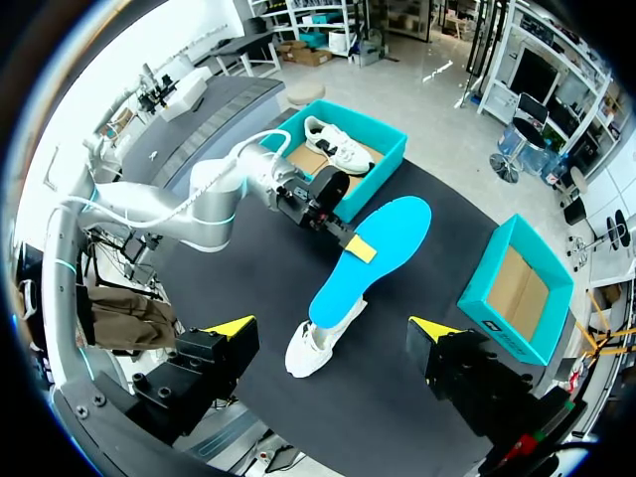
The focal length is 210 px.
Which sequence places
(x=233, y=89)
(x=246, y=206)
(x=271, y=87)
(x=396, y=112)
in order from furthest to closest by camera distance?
(x=396, y=112), (x=233, y=89), (x=271, y=87), (x=246, y=206)

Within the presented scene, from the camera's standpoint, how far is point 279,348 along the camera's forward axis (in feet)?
1.718

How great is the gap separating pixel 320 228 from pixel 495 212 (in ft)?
5.793

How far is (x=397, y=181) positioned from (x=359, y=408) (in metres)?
0.705

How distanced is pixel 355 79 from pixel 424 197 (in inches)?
98.72

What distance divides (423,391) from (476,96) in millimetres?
3158

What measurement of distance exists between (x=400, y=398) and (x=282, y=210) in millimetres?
565

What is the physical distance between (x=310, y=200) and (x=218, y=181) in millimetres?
162

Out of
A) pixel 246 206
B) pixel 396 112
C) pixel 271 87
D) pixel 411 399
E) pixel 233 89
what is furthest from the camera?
pixel 396 112

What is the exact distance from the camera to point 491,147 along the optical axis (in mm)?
1570

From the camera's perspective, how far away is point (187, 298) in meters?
0.604

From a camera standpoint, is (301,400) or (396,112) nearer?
(301,400)

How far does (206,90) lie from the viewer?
1166 mm

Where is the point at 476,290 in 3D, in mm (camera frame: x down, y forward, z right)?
(117, 433, 363)

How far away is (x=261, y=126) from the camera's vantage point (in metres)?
1.139

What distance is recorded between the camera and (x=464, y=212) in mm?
583

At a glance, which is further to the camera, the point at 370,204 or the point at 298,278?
the point at 370,204

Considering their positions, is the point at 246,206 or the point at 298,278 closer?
the point at 298,278

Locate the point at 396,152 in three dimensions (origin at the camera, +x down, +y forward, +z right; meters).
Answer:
(-0.267, 0.546, 0.180)

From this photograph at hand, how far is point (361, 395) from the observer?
0.458m

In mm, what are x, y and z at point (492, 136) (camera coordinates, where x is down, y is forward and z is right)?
(-1222, 1615, 1794)

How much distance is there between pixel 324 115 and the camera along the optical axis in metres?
0.694

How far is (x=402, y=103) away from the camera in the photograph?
1859mm
